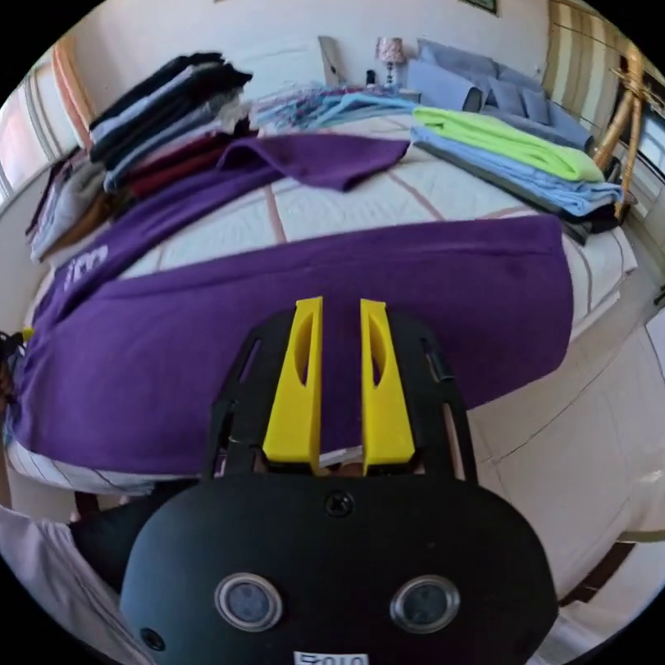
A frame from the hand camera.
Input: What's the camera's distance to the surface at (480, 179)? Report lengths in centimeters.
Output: Roughly 27.1 cm
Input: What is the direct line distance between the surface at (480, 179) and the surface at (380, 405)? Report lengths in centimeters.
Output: Roughly 39.6 cm
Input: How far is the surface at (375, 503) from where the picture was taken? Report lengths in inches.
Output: Roughly 1.8 in
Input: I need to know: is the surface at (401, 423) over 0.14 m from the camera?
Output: No
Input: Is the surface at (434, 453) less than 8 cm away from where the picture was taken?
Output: Yes
